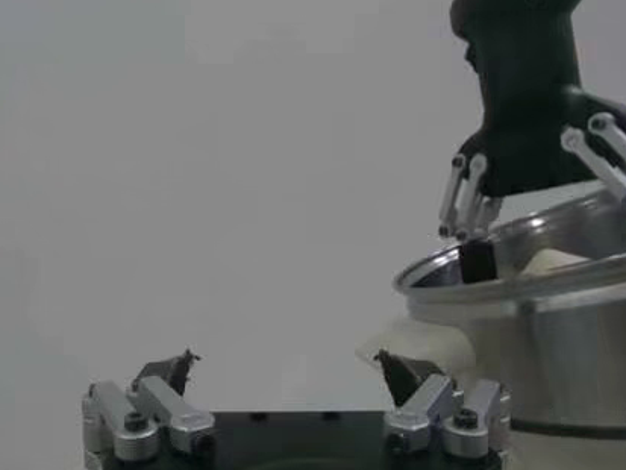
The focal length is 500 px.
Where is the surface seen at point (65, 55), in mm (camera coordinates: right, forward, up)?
(-307, 594, 224)

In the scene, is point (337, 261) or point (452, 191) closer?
point (452, 191)

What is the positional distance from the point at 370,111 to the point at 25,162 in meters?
0.440

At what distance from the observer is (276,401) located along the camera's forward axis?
63.8 cm

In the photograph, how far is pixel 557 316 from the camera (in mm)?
236

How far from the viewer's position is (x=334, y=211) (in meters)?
0.645

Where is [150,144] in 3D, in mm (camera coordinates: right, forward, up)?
(-204, 611, 113)

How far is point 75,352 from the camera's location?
23.57 inches

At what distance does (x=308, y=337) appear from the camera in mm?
641

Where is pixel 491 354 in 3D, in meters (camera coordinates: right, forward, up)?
(0.090, 0.263, -0.061)

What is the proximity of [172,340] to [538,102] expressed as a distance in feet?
1.647

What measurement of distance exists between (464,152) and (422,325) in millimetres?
101

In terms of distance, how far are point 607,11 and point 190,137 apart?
1.837 ft

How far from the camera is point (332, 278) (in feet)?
2.116

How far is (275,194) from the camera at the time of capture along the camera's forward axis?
2.079 ft

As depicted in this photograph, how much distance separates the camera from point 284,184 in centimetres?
63.5

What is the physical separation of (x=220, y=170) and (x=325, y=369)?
0.941ft

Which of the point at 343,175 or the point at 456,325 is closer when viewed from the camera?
the point at 456,325

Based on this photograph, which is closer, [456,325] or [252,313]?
[456,325]

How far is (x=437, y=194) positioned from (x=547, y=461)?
1.436ft

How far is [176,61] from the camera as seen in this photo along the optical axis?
0.614 m
